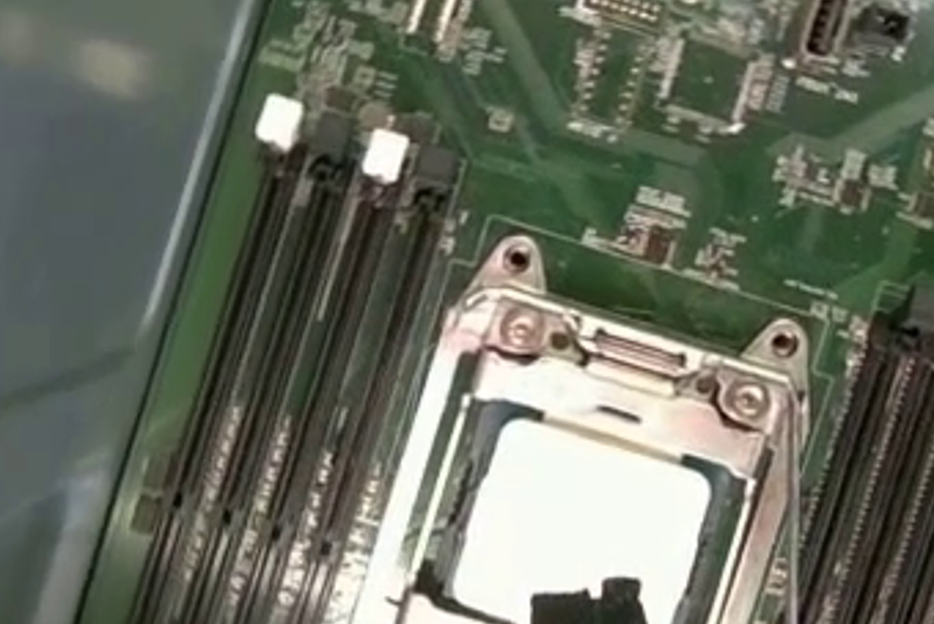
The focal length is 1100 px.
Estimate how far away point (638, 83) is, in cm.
21.8
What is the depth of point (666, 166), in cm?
21.8
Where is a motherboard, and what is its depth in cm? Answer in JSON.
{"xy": [701, 232], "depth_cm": 21.8}
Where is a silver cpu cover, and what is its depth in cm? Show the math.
Location: (583, 446)
Endpoints: (402, 461), (767, 573)
Size in the image = √((767 - 402)² + (573 - 461)²) = 382 px
Real size ≈ 7.6 cm
Depth = focal length · real size / size in the image = 1100 · 7.6 / 382 = 21.9 cm
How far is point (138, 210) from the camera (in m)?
0.189
